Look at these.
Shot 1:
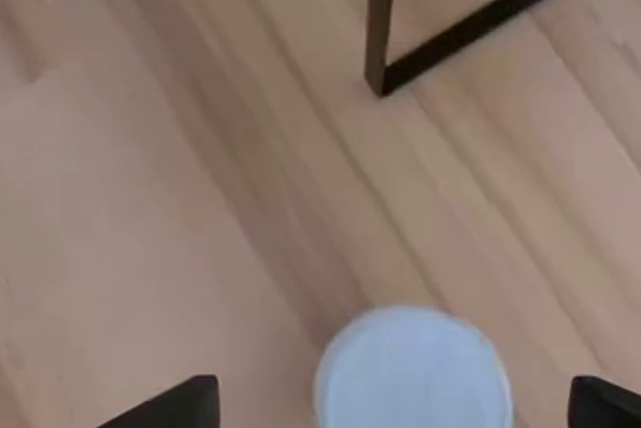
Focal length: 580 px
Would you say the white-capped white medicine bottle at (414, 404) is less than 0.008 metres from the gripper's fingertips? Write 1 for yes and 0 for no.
0

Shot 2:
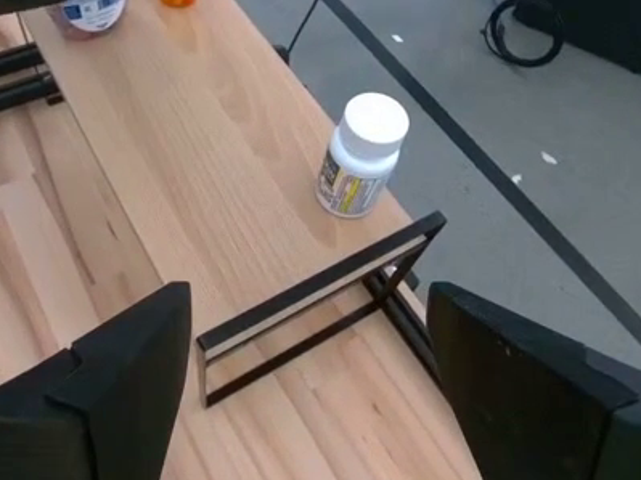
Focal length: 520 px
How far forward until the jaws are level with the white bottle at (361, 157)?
0.250 metres

